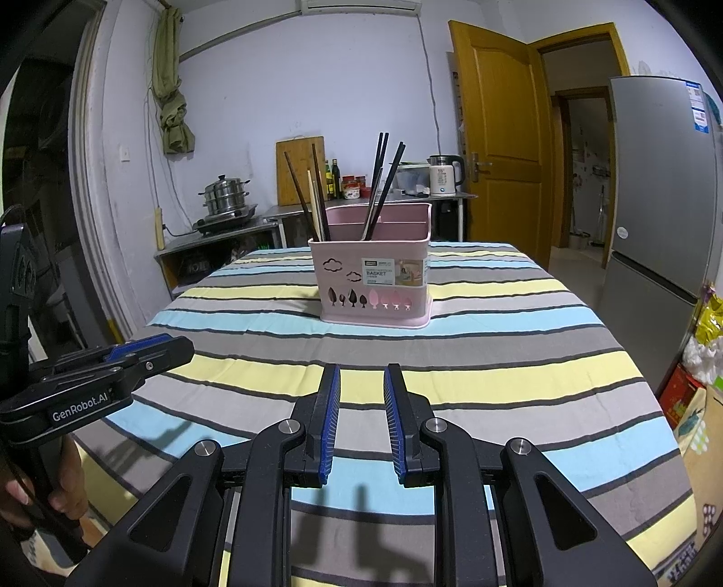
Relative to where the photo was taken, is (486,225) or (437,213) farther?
(437,213)

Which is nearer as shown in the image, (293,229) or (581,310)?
(581,310)

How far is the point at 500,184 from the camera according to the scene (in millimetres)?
1518

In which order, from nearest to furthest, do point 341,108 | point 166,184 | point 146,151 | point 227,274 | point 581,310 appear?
point 581,310
point 227,274
point 146,151
point 166,184
point 341,108

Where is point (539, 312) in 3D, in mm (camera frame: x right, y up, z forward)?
(240, -12, 316)

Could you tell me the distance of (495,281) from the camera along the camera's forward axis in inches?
16.54

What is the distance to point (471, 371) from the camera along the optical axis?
0.837 feet

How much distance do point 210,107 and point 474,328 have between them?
2.01 m

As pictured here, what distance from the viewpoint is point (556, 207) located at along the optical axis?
99.91 inches

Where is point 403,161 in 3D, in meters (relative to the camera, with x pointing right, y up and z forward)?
(0.293, 0.954, 1.694)

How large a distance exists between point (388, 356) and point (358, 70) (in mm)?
1932

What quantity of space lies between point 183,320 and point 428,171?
1554mm

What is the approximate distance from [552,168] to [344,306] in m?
2.09

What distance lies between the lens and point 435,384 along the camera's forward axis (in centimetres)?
24.8

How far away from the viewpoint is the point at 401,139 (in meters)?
1.63

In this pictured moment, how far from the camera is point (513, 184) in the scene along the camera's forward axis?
1.53 m

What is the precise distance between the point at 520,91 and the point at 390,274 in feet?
6.47

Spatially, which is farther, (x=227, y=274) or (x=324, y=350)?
(x=227, y=274)

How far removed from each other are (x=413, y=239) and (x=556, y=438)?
270mm

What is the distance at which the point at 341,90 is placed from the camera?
1428 millimetres

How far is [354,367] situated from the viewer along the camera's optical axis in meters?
0.28

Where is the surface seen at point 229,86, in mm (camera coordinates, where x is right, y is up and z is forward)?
(-866, 1434, 1271)

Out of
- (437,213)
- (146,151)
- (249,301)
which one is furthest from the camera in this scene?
(437,213)
